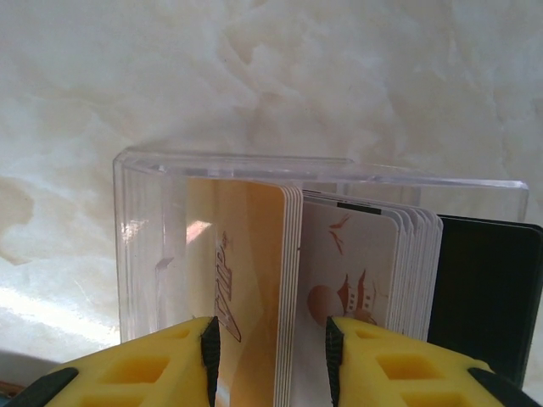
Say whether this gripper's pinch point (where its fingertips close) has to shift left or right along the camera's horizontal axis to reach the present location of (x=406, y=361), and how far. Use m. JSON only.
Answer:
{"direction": "right", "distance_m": 0.028}

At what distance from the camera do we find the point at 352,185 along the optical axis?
149 mm

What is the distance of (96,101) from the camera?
115mm

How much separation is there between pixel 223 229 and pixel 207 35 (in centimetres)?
7.2

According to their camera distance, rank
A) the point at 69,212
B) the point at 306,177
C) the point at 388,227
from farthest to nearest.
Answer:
1. the point at 306,177
2. the point at 69,212
3. the point at 388,227

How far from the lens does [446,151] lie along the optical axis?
161mm

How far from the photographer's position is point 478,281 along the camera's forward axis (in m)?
0.093

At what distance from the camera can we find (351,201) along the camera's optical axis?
0.092 m

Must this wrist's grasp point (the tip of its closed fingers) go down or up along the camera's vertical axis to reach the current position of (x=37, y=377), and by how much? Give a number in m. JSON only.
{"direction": "down", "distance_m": 0.030}

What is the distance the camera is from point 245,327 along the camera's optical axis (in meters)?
0.098

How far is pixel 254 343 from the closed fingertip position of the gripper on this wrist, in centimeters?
0.7

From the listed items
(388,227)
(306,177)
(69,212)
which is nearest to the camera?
(388,227)

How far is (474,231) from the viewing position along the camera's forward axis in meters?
0.094

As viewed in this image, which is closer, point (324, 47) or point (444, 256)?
point (444, 256)

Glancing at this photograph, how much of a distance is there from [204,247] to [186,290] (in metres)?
0.020

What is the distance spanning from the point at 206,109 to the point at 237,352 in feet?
0.282

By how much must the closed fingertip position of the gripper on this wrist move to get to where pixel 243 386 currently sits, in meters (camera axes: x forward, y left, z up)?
(0.007, 0.009, -0.019)

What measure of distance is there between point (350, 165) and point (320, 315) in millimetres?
73

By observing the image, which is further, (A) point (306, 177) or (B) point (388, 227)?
(A) point (306, 177)

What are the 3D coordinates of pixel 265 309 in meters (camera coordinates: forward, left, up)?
(0.090, 0.002, -0.028)

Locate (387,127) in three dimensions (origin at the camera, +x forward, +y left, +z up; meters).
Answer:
(0.149, -0.052, 0.036)

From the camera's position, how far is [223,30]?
12.2 centimetres

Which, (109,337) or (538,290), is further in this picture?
(109,337)

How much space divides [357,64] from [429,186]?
0.223 feet

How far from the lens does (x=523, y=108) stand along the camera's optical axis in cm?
17.0

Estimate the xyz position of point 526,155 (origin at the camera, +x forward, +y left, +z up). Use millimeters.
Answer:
(177, -137, 28)
